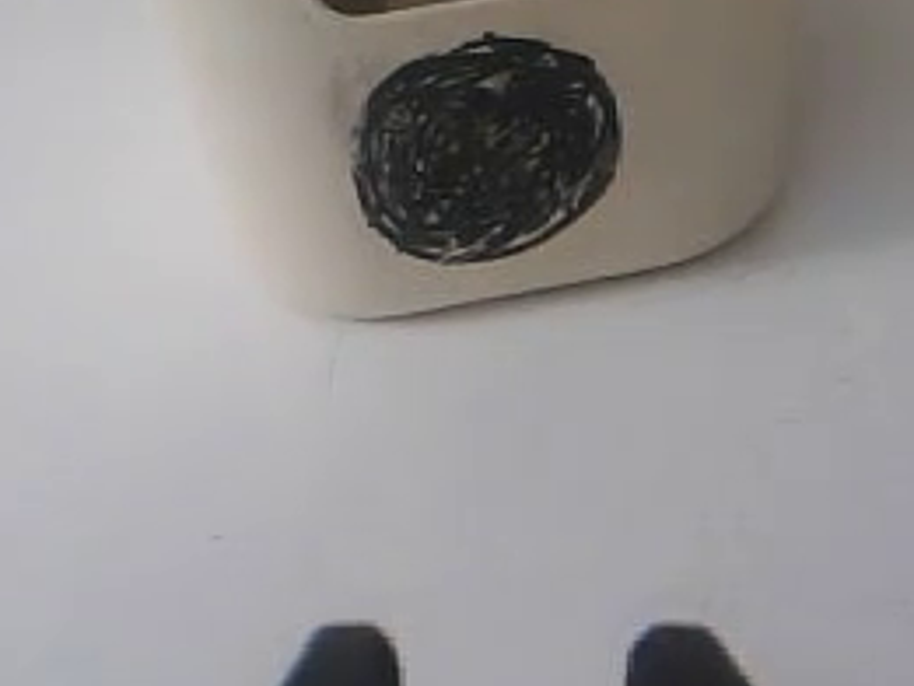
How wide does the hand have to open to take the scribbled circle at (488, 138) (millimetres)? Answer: 69 mm
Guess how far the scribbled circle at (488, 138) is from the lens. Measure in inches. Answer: 17.0 in
